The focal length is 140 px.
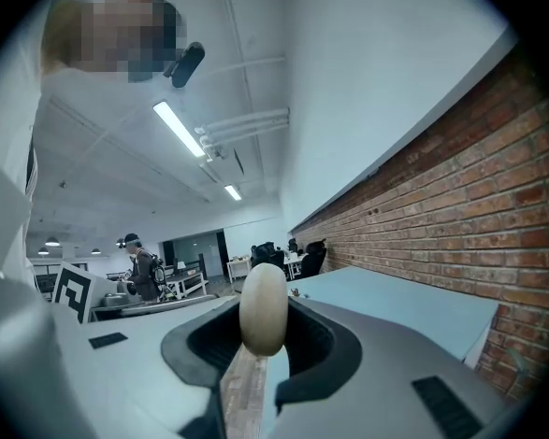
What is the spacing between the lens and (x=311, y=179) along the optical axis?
5.147ft

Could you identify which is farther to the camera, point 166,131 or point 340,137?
point 166,131

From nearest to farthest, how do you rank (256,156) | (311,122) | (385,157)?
(385,157), (311,122), (256,156)

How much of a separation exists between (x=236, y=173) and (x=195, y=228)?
9.867 ft

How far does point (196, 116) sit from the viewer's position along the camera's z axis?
68.75 inches

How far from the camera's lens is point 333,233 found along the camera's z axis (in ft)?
5.360

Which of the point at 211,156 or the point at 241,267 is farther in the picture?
the point at 241,267

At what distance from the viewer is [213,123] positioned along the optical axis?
158.7 cm

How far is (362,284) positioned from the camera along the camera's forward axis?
79.0cm

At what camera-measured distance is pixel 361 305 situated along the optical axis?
0.555 metres

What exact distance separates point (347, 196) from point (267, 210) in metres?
4.120

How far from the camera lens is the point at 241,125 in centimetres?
175.9

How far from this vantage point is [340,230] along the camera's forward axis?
142.8cm

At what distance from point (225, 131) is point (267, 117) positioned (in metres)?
0.600

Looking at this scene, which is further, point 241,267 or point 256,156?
point 241,267

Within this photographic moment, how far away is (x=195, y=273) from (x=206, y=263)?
1635 mm

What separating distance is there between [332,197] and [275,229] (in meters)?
3.985

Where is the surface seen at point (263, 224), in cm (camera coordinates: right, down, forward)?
(-40.8, 18.7, 510.2)

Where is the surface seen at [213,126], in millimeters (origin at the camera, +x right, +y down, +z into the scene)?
(-789, -1247, 1597)

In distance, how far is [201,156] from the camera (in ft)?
7.230

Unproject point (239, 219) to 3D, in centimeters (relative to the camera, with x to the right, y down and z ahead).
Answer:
(-126.1, 1.3, 503.5)

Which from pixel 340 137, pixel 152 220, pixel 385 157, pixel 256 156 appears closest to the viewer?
pixel 385 157

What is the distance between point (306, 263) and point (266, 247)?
53.9 cm
